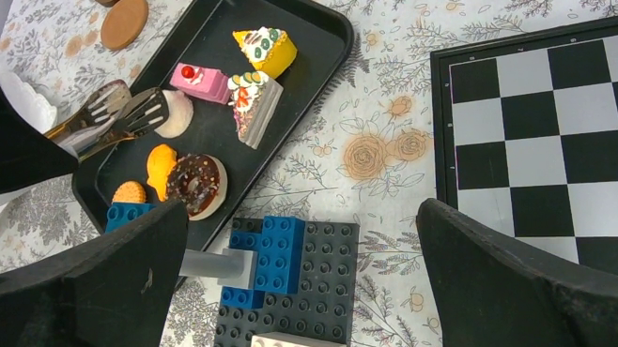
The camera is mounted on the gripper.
Quick one: lateral offset from the jaws to the orange fish-shaped sweet at (x=161, y=162) (cm)?
=> left by 16.0
Quick one: lateral offset from the jaws to the donut at (x=196, y=179) (cm)?
=> left by 11.0
Quick one: lateral offset from the jaws to the orange cookie at (x=135, y=191) (cm)?
=> left by 19.3
Moving forward 47 centimetres along where it's aimed, does the hand stay short of the orange fish-shaped sweet at (x=161, y=162)? (Y/N)
=> N.
how far is the donut at (x=196, y=179) in front of gripper along the direction its pointing
Measure in cm. Number only.
=> 16.9
remaining fingertip advance to the orange cookie at (x=135, y=191) (cm)? Number only.
=> 18.6
